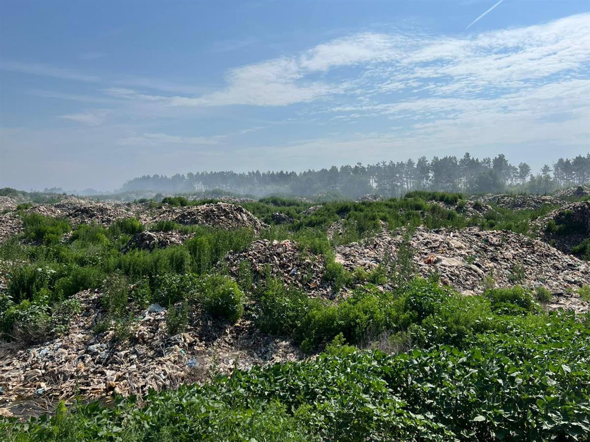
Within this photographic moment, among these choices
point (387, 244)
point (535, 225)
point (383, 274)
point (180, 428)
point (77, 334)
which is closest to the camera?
point (180, 428)

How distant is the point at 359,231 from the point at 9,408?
1101cm

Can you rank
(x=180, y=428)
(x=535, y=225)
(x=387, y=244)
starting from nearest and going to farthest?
(x=180, y=428) < (x=387, y=244) < (x=535, y=225)

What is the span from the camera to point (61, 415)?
10.7 ft

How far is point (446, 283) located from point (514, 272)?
8.53 ft

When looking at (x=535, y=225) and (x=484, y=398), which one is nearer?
(x=484, y=398)

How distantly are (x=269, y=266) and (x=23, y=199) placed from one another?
53676 mm

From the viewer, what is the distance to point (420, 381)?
369 cm

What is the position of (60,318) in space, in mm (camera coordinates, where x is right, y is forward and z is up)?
(-4068, 6328, -1703)

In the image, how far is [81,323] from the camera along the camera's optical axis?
6.36m

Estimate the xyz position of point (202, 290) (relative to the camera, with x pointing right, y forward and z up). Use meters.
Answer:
(-1.73, 6.86, -1.32)

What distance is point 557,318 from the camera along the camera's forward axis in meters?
5.40

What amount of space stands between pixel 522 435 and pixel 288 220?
1727 centimetres

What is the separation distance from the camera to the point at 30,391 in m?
4.87

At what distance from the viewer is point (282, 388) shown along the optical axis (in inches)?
150

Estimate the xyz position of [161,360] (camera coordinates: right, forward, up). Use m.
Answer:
(-1.96, 5.34, -2.05)

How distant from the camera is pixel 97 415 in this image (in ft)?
11.0

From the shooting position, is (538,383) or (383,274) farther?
(383,274)

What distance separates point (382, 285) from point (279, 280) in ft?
7.50

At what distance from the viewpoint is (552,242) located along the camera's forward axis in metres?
13.5

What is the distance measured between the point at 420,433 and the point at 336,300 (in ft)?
13.5

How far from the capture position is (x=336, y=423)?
3203mm

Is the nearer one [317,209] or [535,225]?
[535,225]
